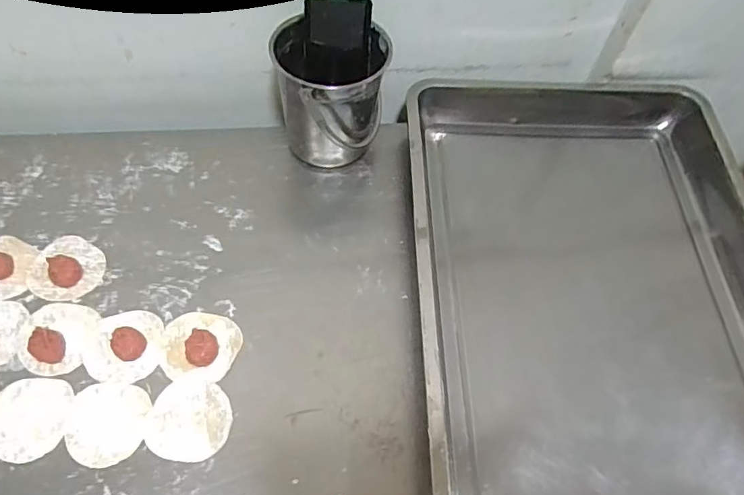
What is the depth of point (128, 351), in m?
0.527
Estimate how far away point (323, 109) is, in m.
0.576
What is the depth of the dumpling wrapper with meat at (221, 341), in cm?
53.5
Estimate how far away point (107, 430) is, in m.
0.500
